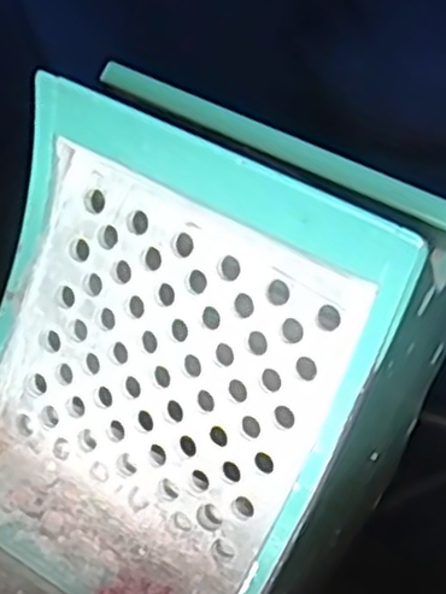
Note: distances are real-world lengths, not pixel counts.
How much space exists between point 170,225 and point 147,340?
0.073ft

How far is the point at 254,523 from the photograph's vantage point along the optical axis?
15.4 cm

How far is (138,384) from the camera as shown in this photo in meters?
0.163

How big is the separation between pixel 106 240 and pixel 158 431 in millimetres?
38

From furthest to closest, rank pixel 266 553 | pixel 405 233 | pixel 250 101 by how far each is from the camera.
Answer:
pixel 250 101 > pixel 266 553 > pixel 405 233

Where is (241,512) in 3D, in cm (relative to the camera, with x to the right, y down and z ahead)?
(0.3, 4.0, 15.5)

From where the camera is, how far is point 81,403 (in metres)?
0.168

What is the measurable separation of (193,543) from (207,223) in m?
0.061

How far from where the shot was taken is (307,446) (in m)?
0.148

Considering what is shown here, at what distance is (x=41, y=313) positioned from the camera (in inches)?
6.66

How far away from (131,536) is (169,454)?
0.018m

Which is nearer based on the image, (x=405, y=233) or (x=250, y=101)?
(x=405, y=233)

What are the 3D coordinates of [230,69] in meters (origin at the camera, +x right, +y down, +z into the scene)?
(0.002, -0.065, 0.253)

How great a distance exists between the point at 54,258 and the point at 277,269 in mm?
46

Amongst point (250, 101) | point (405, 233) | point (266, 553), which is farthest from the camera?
point (250, 101)

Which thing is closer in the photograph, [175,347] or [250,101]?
[175,347]

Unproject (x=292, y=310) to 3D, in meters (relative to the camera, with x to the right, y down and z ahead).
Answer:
(0.012, 0.003, 0.147)

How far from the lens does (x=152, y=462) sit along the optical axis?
163mm

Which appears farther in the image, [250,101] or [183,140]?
[250,101]

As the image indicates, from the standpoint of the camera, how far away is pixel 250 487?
0.506 feet

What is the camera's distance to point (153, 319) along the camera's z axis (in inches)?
6.26

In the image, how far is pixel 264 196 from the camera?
13.6 cm
